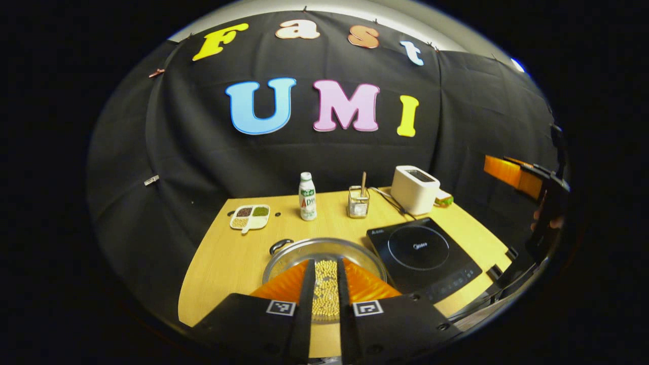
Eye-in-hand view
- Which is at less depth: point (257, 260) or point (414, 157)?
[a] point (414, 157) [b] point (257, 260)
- [b] point (257, 260)
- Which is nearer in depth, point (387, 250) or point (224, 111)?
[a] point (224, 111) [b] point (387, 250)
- [b] point (387, 250)
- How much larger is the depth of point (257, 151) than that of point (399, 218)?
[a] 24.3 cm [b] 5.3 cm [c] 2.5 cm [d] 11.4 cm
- [d] 11.4 cm
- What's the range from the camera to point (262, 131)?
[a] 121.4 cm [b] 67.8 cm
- [b] 67.8 cm
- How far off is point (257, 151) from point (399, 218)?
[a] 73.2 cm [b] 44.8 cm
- [a] 73.2 cm
